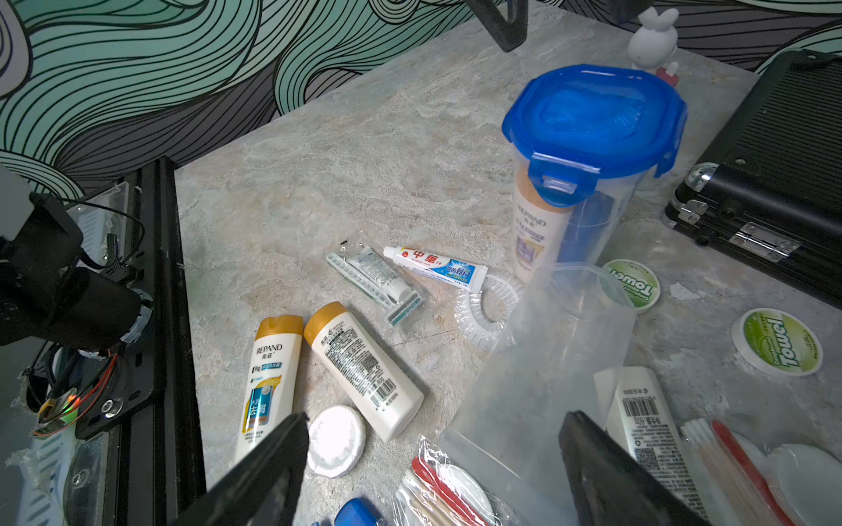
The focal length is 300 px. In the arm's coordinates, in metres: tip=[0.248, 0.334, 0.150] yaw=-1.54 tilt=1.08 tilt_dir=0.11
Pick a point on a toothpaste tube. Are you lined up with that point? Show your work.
Toothpaste tube: at (463, 275)
Spot straight below the gripper: (459, 459)
Gap right in the image: about 0.012 m
Gap up in the image: about 0.137 m
Image right, in the arm's axes = (cos(yaw), sin(yaw)) = (cos(-1.54), sin(-1.54)) = (0.031, -1.000)
Image up, in the arm's axes = (-sin(yaw), cos(yaw)) = (1.000, 0.031)
Move = gap right * image right + gap up * image up = 0.012 * (0.031, -1.000) + 0.137 * (1.000, 0.031) = (0.137, -0.008) m
New position = tip + move = (0.248, 0.334) + (0.137, -0.008) = (0.385, 0.326) m
Length of the move = sqrt(0.137^2 + (-0.008)^2) = 0.137 m
Lined up (within 0.02 m)? 0.137 >= 0.02, so no
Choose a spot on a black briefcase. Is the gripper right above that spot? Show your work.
Black briefcase: at (755, 203)
Spot straight below the gripper: (459, 459)
Gap right in the image: about 0.230 m
Gap up in the image: about 0.145 m
Image right, in the arm's axes = (cos(yaw), sin(yaw)) = (cos(-1.54), sin(-1.54)) = (0.031, -1.000)
Image up, in the arm's axes = (-sin(yaw), cos(yaw)) = (1.000, 0.031)
Move = gap right * image right + gap up * image up = 0.230 * (0.031, -1.000) + 0.145 * (1.000, 0.031) = (0.152, -0.226) m
New position = tip + move = (0.248, 0.334) + (0.152, -0.226) = (0.400, 0.108) m
Length of the move = sqrt(0.152^2 + (-0.226)^2) = 0.272 m
Lined up (within 0.02 m)? 0.272 >= 0.02, so no
